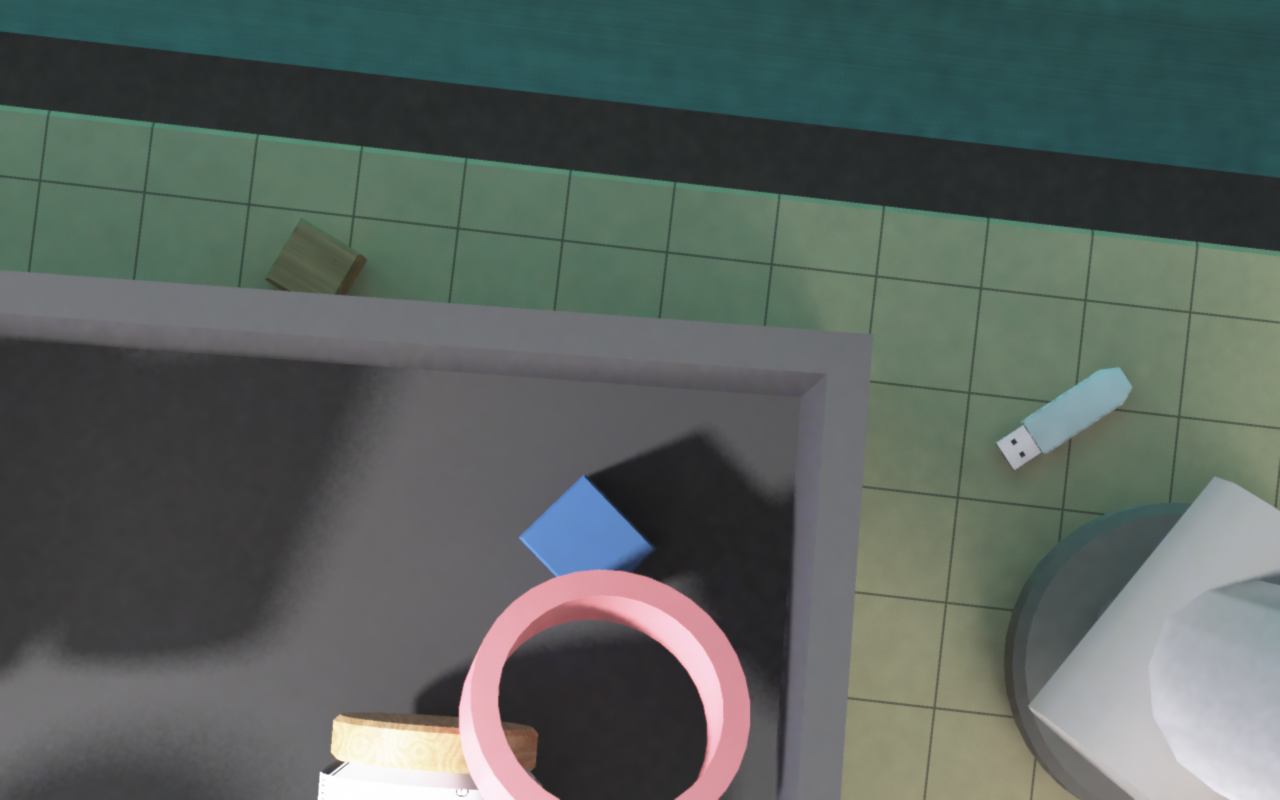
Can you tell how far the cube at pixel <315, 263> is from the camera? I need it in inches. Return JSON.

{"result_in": 46.2}

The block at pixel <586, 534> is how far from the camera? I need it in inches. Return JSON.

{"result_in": 45.5}

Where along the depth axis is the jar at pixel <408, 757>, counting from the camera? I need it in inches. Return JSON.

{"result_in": 43.9}

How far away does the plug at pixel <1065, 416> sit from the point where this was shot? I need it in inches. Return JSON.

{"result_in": 46.8}

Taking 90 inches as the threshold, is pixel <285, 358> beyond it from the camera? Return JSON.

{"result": false}

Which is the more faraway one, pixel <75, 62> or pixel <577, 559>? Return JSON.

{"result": "pixel <75, 62>"}

